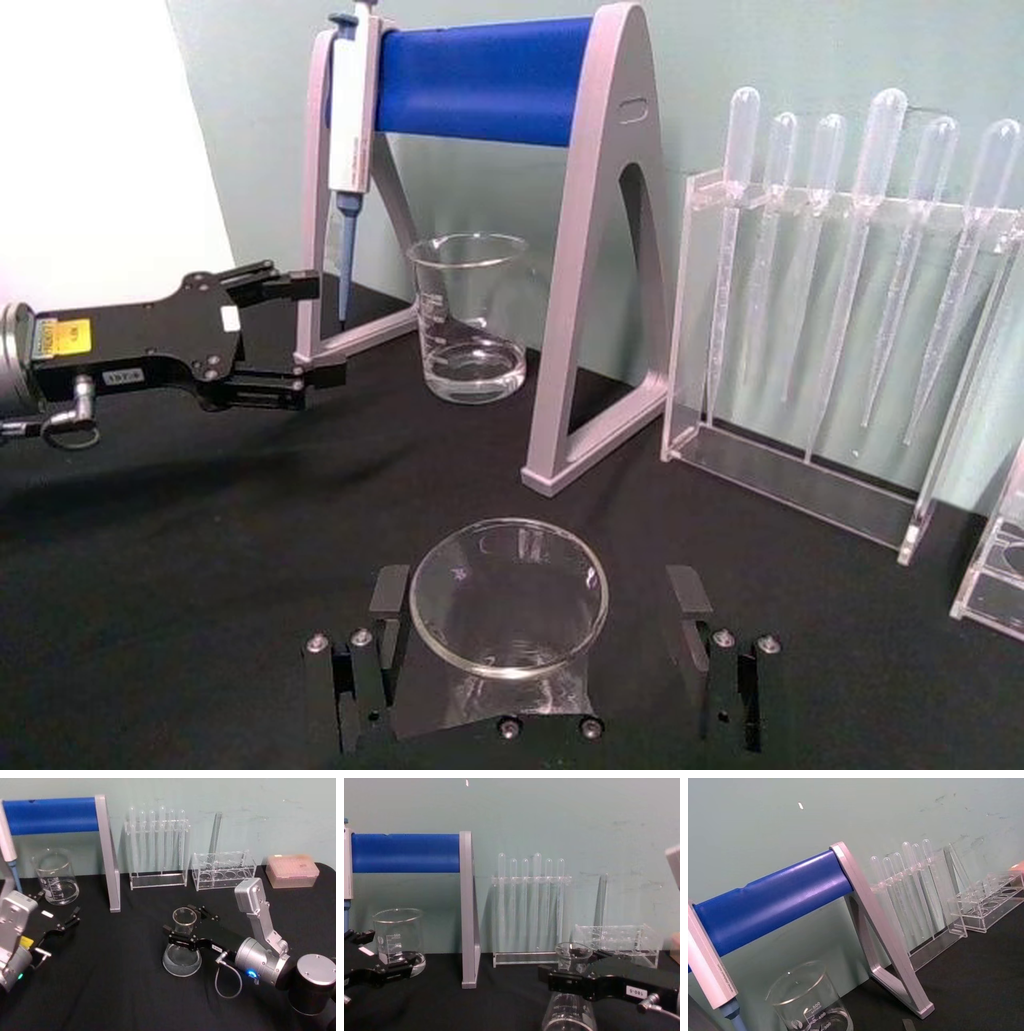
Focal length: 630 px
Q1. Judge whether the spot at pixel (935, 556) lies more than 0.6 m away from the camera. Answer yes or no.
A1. no

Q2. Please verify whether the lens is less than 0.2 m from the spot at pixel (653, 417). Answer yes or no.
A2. no

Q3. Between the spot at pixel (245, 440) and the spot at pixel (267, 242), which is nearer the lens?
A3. spot at pixel (245, 440)

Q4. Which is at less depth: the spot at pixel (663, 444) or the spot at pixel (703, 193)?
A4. spot at pixel (703, 193)

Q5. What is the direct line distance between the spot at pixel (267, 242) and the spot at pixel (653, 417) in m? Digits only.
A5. 0.695

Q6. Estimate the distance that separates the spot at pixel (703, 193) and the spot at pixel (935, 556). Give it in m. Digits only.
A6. 0.234

